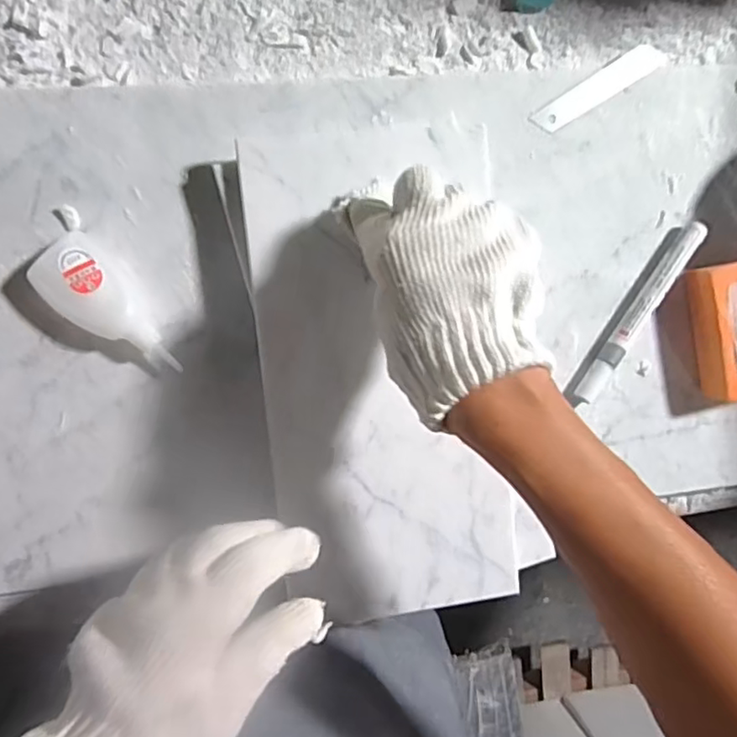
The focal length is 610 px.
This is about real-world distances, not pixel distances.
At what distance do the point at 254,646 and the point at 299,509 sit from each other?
103 mm

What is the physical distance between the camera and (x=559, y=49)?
417mm

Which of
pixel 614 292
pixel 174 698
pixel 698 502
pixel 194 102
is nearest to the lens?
pixel 174 698

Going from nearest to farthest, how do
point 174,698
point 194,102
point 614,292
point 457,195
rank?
1. point 174,698
2. point 457,195
3. point 194,102
4. point 614,292

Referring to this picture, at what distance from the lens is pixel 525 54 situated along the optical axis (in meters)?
0.41

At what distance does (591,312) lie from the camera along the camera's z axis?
428 mm

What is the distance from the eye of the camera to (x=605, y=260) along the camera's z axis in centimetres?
42.4

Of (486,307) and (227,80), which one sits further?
(227,80)

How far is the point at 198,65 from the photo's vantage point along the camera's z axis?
0.38m

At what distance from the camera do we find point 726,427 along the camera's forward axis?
0.45 m

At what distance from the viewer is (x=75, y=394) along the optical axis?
380mm

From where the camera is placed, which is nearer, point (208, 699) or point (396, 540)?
point (208, 699)

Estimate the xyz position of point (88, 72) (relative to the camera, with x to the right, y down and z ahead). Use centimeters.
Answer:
(-17.2, -18.2, 37.3)

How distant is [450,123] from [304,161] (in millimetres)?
96

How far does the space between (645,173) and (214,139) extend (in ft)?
0.96

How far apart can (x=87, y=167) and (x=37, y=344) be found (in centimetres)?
11.3

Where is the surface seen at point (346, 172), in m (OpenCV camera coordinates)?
(-0.013, -0.117, 0.363)

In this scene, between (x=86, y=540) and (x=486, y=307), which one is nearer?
(x=486, y=307)

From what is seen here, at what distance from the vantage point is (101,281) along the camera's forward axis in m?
0.36

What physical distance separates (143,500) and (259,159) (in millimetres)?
226

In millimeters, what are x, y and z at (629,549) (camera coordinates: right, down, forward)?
(108, 75, 250)

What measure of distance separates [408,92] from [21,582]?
40.0 centimetres

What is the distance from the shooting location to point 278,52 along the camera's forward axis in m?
0.39
